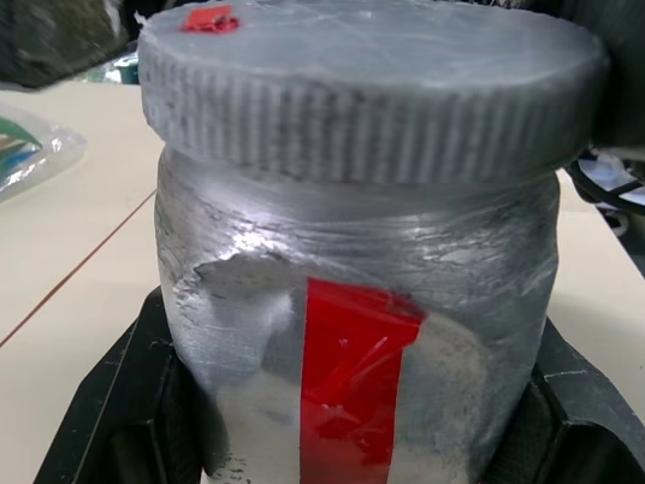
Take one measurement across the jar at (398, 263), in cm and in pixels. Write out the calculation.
True size: about 4.9 cm
Endpoints: (160, 263), (556, 263)
Size in the image = 556 - 160 = 396 px
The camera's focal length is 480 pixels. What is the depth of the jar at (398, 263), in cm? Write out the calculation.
Depth = focal length * true size / size in the image = 480 * 4.9 / 396 = 5.9 cm
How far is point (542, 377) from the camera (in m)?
0.06
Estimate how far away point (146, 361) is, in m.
0.06
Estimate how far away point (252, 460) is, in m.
0.07
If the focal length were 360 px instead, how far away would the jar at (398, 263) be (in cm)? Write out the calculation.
Depth = focal length * true size / size in the image = 360 * 4.9 / 396 = 4.5 cm
